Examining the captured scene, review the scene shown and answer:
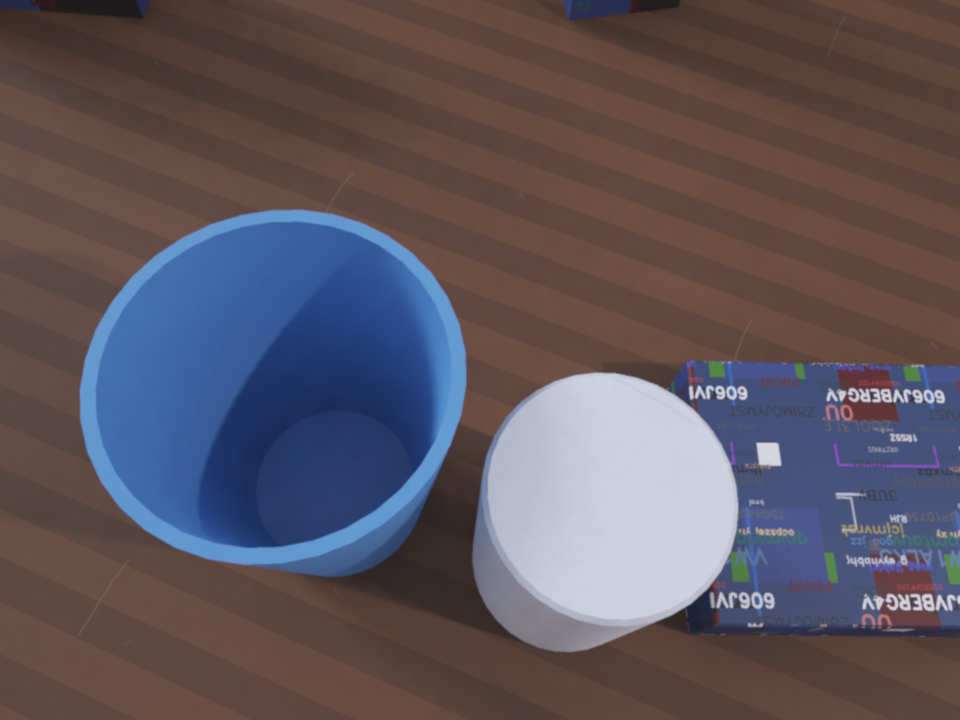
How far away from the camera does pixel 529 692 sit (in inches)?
9.10

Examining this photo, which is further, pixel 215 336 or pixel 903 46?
pixel 903 46

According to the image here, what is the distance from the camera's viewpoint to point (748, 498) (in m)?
0.228

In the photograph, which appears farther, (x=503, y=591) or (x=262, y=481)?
(x=262, y=481)

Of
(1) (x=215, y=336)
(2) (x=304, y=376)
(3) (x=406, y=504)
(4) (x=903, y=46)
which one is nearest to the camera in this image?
(3) (x=406, y=504)

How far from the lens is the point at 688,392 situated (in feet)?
0.794

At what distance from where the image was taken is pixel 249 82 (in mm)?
314

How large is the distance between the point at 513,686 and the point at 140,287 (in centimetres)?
14.8

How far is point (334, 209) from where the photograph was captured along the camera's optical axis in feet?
0.959

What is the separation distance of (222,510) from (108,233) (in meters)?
0.129

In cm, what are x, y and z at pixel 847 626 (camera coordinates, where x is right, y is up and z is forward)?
(9.7, -7.1, 21.5)

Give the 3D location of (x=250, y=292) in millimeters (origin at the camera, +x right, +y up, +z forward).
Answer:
(-56, 16, 197)

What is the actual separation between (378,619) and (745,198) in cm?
19.7

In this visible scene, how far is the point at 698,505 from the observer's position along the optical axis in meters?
0.170

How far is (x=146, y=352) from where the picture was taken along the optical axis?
7.09 inches

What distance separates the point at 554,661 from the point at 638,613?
8.3 cm

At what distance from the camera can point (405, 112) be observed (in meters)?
0.311

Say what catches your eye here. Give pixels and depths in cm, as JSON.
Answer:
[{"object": "cylinder", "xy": [600, 512], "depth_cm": 16.8}]
